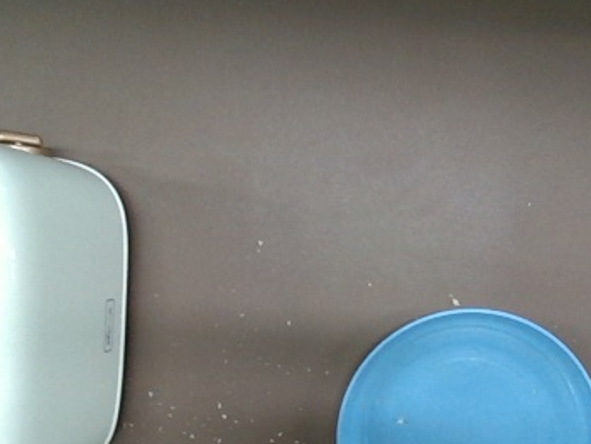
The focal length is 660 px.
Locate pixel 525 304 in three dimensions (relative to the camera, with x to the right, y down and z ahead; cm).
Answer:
(17.6, 6.3, 48.2)

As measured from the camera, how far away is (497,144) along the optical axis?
0.491 m

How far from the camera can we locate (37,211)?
1.269 feet

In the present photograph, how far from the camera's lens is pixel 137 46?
52.6 centimetres

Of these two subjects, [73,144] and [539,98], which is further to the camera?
[73,144]

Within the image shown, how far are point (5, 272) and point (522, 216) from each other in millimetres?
348

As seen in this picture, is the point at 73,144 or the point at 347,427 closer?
the point at 347,427

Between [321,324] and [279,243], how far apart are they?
70 millimetres

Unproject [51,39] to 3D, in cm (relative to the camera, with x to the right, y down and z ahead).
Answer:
(-18.1, -13.5, 53.4)

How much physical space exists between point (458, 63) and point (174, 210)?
0.242 metres

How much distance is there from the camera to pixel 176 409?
1.672 feet

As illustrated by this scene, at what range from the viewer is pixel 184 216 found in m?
0.516

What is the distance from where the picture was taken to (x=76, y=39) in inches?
20.94

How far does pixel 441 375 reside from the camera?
1.574 ft

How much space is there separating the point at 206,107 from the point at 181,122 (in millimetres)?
22

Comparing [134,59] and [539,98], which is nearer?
[539,98]

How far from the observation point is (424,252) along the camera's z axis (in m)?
0.493

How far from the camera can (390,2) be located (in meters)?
0.506

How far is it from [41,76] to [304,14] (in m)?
0.205

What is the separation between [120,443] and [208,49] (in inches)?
12.20

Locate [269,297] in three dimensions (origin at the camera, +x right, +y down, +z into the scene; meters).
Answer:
(-0.019, 0.059, 0.505)
